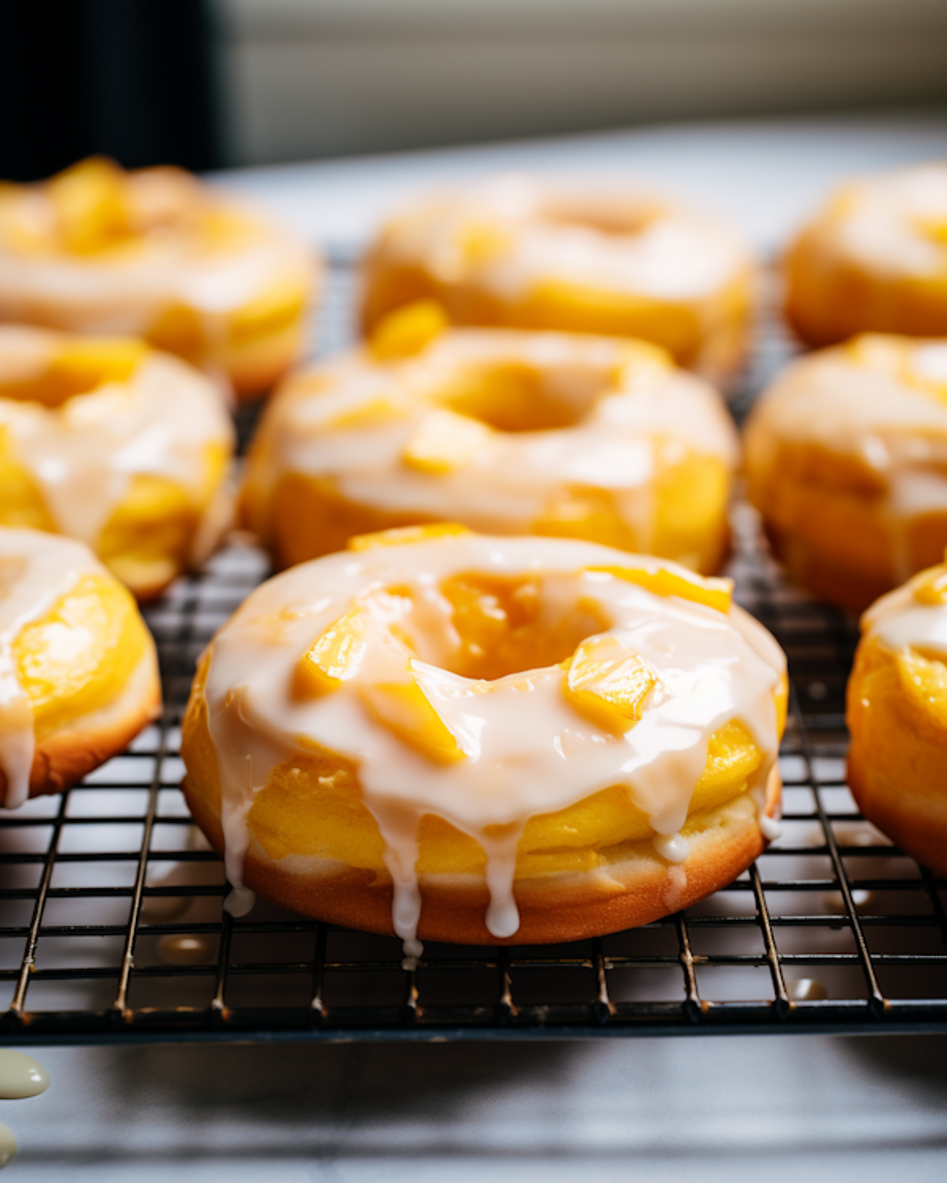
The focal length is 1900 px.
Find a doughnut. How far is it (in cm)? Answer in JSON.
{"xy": [485, 737], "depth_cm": 27.4}
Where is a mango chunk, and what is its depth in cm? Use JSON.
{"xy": [677, 584], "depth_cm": 30.5}
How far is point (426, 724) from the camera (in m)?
0.273
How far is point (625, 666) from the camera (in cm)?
28.1
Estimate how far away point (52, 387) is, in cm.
39.3
